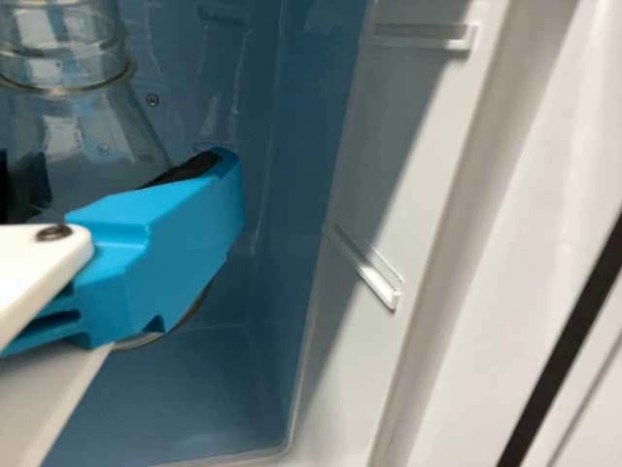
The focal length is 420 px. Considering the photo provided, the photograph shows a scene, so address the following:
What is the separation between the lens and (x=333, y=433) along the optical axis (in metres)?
0.207

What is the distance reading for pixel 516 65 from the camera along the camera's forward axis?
11.6 cm

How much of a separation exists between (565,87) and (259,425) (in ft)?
0.843

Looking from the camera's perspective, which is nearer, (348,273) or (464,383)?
(464,383)

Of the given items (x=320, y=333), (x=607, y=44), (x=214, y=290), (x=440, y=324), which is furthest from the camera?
(x=214, y=290)

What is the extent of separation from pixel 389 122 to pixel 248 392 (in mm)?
226

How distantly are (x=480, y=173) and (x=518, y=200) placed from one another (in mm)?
13

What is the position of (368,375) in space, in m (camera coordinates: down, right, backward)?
(0.058, 0.025, -0.174)

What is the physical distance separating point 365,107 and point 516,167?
71 mm

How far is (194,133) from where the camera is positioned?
0.950 feet

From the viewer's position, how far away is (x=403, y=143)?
0.492 ft

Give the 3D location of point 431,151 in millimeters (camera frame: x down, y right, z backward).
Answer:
(-26, 40, -136)

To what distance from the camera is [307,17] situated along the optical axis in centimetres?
23.7

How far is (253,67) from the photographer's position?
0.919 ft

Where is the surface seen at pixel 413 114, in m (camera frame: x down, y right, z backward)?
(-0.041, 0.036, -0.144)

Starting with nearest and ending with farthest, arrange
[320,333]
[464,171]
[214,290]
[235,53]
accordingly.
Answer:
[464,171]
[320,333]
[235,53]
[214,290]

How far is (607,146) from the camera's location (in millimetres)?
105

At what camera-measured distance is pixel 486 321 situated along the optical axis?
135 mm

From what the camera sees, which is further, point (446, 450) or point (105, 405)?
point (105, 405)

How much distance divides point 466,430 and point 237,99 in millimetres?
235

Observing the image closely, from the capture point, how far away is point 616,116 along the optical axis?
10.2 centimetres

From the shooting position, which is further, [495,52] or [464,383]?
[464,383]
